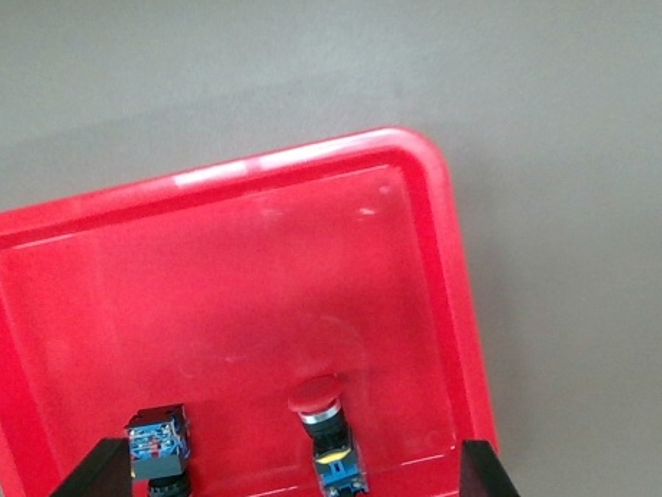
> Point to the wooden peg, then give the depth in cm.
This image doesn't seem to have a wooden peg in it.
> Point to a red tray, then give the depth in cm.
(213, 277), 38 cm
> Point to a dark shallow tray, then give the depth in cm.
I can't tell, because I don't see any dark shallow tray.
